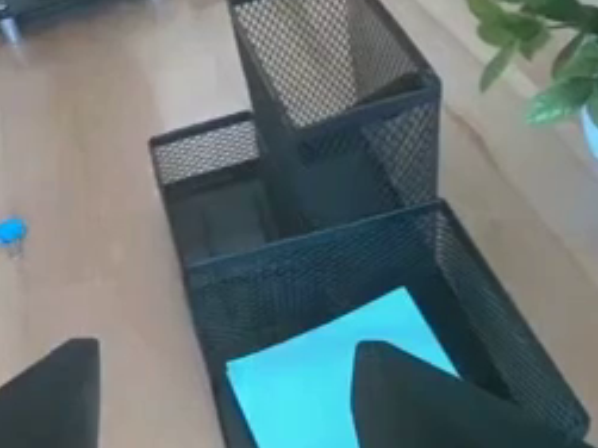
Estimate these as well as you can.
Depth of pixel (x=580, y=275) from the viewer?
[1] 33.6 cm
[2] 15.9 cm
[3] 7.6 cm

1

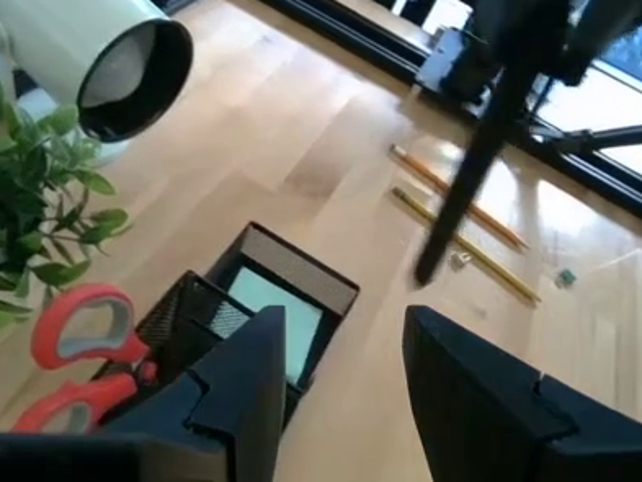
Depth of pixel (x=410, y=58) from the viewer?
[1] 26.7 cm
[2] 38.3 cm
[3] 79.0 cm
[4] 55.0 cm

3

